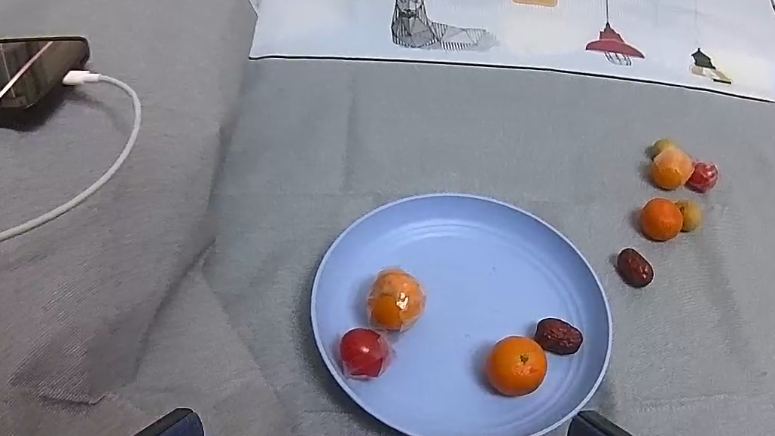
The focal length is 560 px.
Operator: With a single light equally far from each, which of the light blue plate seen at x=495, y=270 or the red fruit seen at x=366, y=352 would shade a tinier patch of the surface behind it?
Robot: the red fruit
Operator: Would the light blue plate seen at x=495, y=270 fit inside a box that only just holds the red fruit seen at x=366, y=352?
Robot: no
